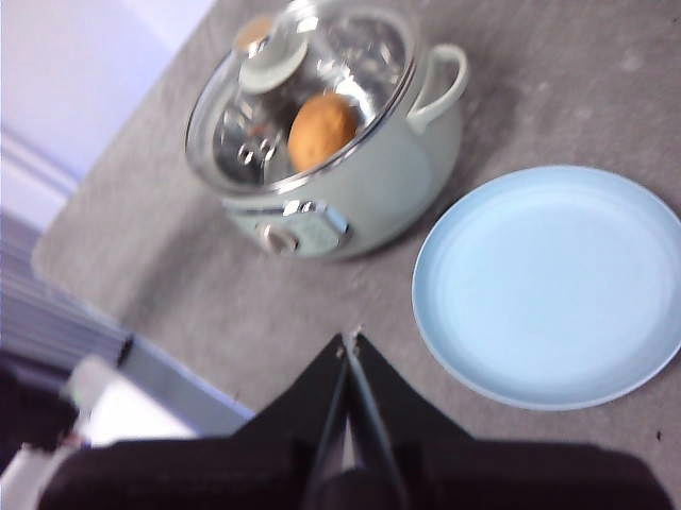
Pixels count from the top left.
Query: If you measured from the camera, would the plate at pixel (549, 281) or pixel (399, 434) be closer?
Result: Pixel (399, 434)
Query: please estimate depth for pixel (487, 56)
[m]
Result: 0.527 metres
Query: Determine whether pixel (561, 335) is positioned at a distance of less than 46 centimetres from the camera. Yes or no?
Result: Yes
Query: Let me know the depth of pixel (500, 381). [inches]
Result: 14.0 inches
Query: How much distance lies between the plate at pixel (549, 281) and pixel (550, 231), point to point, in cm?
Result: 4.5 centimetres
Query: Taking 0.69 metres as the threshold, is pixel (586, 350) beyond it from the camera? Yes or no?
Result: No
